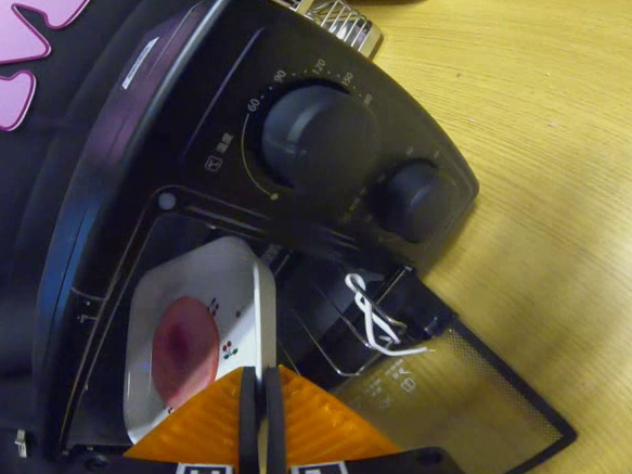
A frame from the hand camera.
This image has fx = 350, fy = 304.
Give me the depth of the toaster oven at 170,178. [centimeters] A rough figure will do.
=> 9 cm or so.
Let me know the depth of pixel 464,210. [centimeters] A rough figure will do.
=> 19 cm, roughly.
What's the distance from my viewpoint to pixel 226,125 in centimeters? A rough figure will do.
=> I'd estimate 9 cm.
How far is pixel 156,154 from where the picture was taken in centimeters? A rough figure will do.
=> I'd say 9 cm.
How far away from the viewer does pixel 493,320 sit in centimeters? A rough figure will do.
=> It's about 19 cm away.
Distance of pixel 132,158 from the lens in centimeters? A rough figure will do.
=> 9 cm from the camera.
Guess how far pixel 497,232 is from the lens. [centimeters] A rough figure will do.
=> Approximately 20 cm.
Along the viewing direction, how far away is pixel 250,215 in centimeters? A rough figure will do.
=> Roughly 12 cm from the viewpoint.
